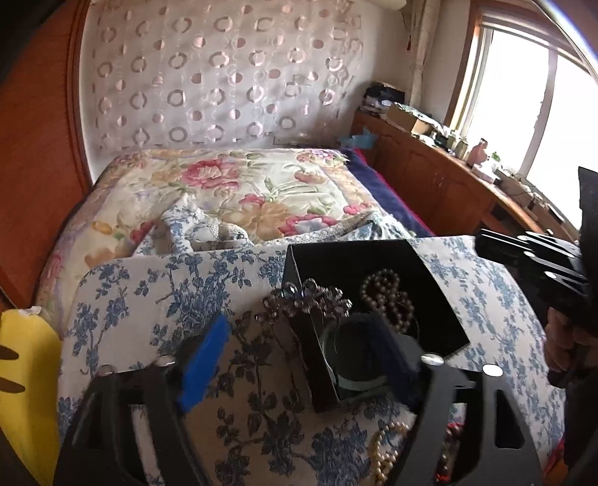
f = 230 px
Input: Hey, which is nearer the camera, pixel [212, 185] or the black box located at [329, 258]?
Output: The black box located at [329, 258].
